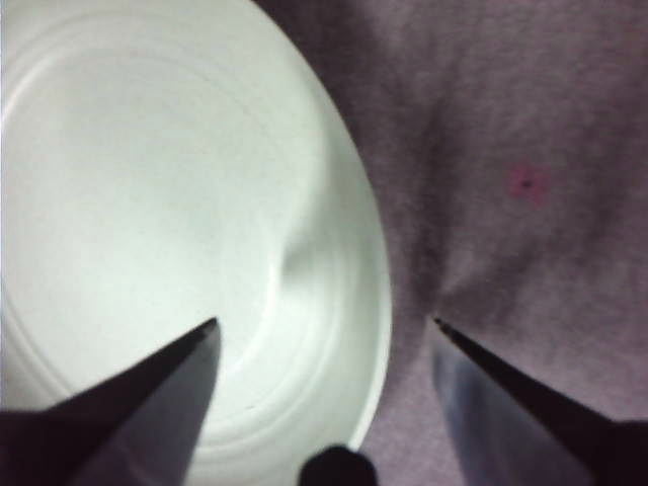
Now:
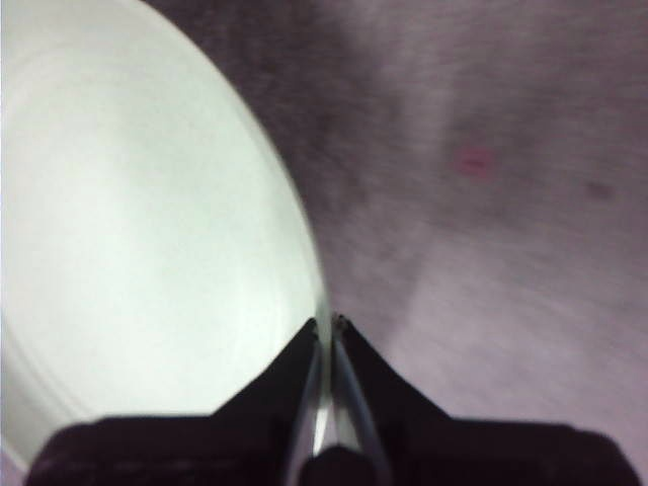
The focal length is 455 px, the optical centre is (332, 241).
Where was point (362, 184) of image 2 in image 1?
[408, 205]
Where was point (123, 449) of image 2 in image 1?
on the gripper
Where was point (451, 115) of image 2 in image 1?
[518, 130]
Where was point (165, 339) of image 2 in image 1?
hidden
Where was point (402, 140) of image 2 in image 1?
[458, 156]
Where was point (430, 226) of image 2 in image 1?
[486, 256]
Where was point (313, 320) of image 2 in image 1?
on the gripper
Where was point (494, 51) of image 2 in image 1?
[576, 55]
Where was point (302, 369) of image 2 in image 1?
on the gripper
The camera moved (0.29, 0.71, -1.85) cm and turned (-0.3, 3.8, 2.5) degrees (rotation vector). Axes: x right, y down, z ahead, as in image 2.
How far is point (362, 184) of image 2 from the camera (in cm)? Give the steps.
Match in image 1: (408, 205)
Lens distortion: small
With the camera's turn undone = (408, 205) rotated by (0.3, -3.8, -2.5) degrees = (376, 200)
Disparity in y = 200 - 184 = 16 px
Pixels from centre = 200 - 241 = -41 px
Depth = (focal length * move down - pixels from centre * move ahead) / disparity = (455 * 0.71 - (-41) * (-1.85)) / 16 = (323.05 - 75.85) / 16 = 247.2 / 16 = 15.4 cm
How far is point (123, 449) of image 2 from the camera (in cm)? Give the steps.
Match in image 1: it moves with the camera, so can't triangulate
Depth by eye ≈ 5.3 cm
